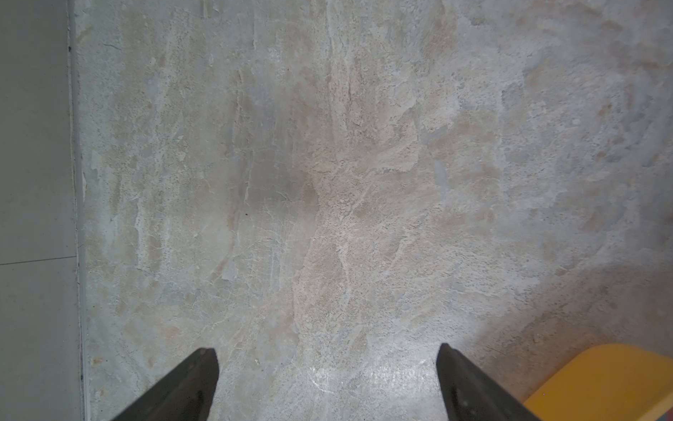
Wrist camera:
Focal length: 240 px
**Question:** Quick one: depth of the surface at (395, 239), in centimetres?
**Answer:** Roughly 20.0 cm.

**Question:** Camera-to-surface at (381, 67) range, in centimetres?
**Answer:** Estimated at 20.4 cm.

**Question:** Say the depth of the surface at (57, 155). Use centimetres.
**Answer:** Around 20.9 cm.

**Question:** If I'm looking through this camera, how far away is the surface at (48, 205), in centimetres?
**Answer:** That's 20.4 cm.

